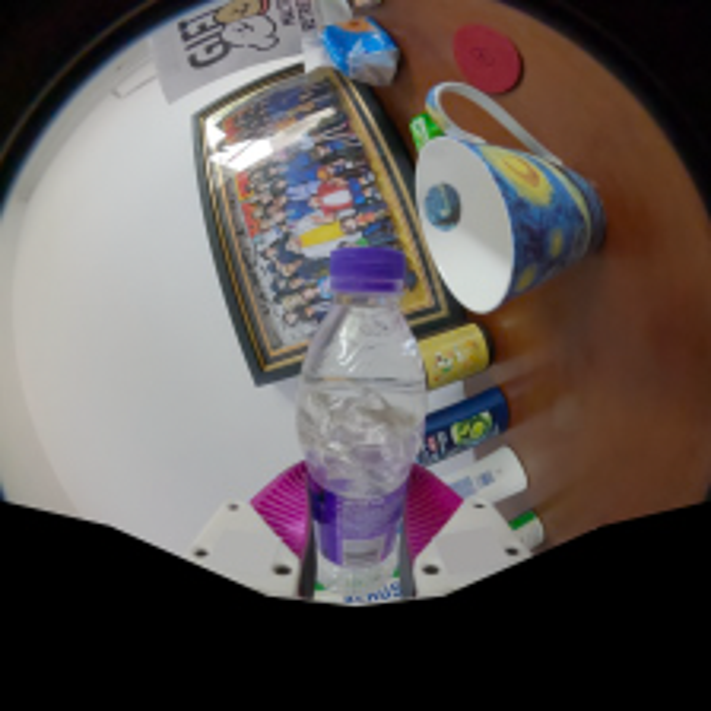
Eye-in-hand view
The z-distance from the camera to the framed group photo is 0.360 m.
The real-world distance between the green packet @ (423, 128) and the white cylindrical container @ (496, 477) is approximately 0.450 m.
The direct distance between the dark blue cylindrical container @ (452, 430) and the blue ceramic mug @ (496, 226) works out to 0.265 m.
